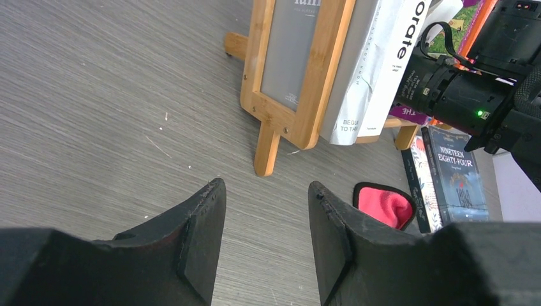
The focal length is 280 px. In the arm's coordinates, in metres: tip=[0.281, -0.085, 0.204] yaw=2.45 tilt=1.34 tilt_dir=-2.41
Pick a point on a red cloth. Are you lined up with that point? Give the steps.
Red cloth: pixel (384, 204)
Where the gripper would land, going straight down: (173, 232)
Offset right in the image ≈ 0.344 m
Offset up in the image ≈ 0.071 m
Image right, in the arm's axes = (cos(yaw), sin(yaw)) = (cos(2.45), sin(2.45)) = (-0.770, 0.638)
Image up, in the arm's axes = (-sin(yaw), cos(yaw)) = (-0.638, -0.770)
Move = offset right × image right + offset up × image up = 0.344 × (-0.770, 0.638) + 0.071 × (-0.638, -0.770) = (-0.310, 0.165) m
Goal = tip + move = (0.281, -0.085) + (-0.310, 0.165) = (-0.029, 0.080) m
Length of the move = √((-0.310)² + 0.165²) = 0.351 m
Lined up (within 0.02 m)? 0.351 ≥ 0.02, so no
